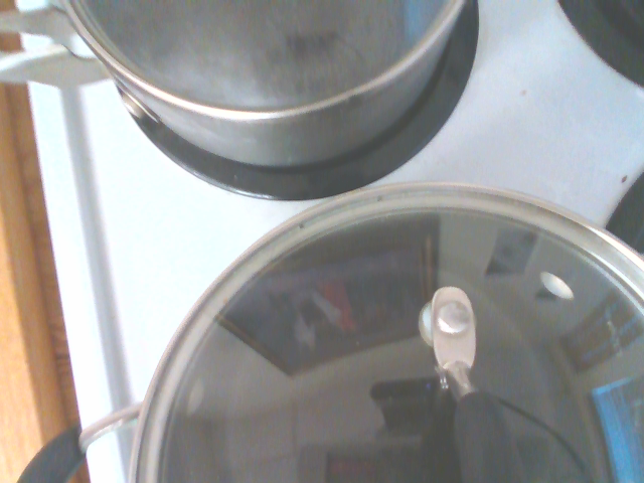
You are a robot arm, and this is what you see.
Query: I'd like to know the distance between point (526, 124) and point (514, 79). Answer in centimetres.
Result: Around 2.4 centimetres
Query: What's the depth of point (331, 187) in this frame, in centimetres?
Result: Around 31.1 centimetres
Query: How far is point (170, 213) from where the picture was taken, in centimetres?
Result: Around 31.5 centimetres
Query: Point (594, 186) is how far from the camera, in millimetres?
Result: Around 321 millimetres
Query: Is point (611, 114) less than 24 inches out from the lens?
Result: Yes
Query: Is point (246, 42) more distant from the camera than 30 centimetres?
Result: No
